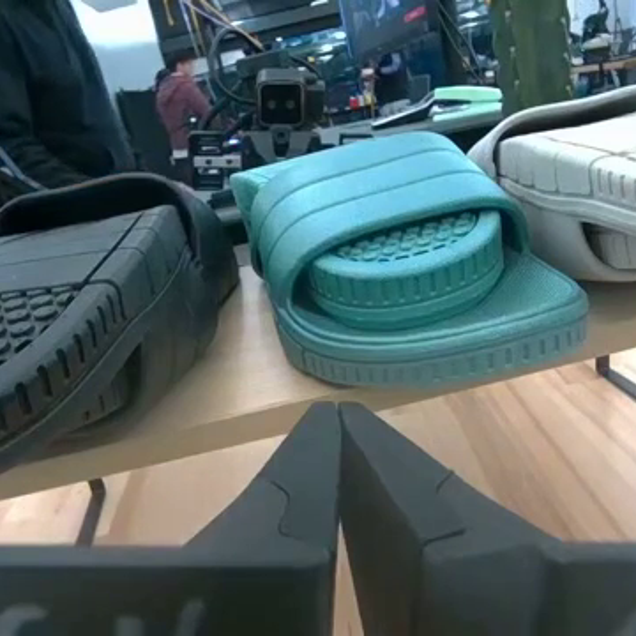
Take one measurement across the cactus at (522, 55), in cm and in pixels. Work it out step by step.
Real size ≈ 6.3 cm
Edge pixels: (497, 57), (567, 53)
Size in the image = √((567 - 497)² + (57 - 53)²) = 70 px
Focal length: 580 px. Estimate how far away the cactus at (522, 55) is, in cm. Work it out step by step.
Depth = focal length · real size / size in the image = 580 · 6.3 / 70 = 52.2 cm
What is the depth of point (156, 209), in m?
0.248
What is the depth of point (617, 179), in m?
0.165
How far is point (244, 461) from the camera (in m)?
0.436
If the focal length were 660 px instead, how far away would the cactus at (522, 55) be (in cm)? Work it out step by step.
Depth = focal length · real size / size in the image = 660 · 6.3 / 70 = 59.4 cm
